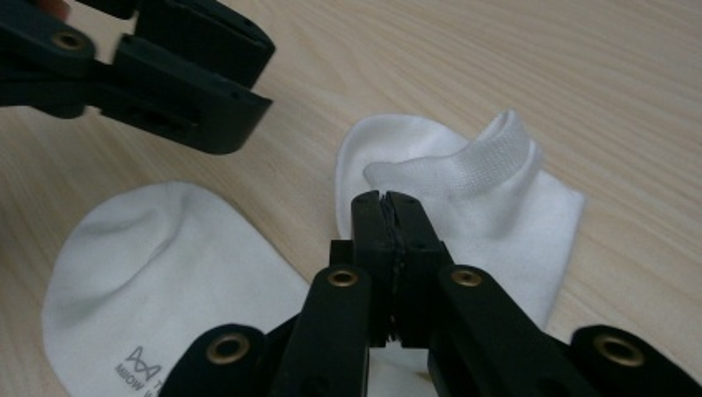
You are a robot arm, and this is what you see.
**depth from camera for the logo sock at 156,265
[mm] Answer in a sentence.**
Seen from the camera, the logo sock at 156,265 lies at a depth of 144 mm.

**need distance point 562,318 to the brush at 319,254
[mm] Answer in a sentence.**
There isn't a brush in this view.

